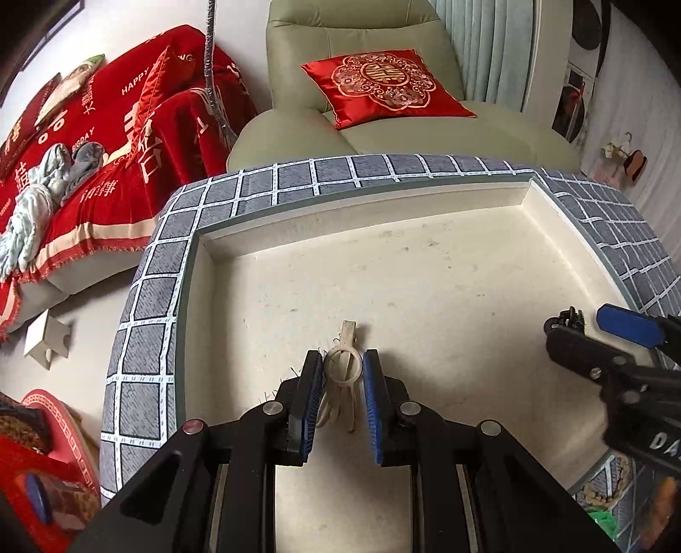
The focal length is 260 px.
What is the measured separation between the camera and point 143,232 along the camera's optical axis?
0.598 meters

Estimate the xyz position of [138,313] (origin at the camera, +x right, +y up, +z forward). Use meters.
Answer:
(-0.155, -0.017, 0.153)

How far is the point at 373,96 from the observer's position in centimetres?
54.5

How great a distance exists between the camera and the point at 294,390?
0.085 meters

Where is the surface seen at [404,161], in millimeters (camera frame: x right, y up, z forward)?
(64, 138, 250)

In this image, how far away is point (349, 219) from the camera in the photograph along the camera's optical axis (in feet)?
0.590

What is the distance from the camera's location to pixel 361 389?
4.70 inches

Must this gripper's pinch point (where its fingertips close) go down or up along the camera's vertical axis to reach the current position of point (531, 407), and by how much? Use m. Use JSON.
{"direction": "down", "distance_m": 0.030}

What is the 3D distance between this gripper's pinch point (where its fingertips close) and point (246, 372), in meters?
0.053

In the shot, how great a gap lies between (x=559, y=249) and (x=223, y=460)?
26.6cm

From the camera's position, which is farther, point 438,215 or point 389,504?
point 438,215

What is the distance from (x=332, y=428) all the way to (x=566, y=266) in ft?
0.718

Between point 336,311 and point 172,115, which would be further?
point 172,115

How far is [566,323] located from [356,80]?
2.482 ft

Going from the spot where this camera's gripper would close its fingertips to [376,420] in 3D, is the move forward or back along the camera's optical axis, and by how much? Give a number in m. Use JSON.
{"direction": "back", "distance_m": 0.059}

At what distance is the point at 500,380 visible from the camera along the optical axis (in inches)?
4.70

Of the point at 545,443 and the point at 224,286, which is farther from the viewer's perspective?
the point at 224,286

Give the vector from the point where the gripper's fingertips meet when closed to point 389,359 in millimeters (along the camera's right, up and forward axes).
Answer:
(24, -1, 1)

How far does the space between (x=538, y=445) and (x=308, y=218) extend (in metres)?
0.201

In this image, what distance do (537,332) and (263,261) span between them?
7.47 inches

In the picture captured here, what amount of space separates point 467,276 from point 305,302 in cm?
10.6

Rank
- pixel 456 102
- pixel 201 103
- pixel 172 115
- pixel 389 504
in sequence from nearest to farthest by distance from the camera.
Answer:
pixel 389 504 → pixel 172 115 → pixel 201 103 → pixel 456 102

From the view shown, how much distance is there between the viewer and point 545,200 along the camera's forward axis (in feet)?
0.575

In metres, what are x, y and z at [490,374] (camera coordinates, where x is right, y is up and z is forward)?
(0.079, -0.046, 0.122)

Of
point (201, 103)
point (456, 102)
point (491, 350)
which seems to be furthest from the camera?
point (456, 102)

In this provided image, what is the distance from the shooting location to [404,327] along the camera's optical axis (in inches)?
5.58

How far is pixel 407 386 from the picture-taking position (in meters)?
0.123
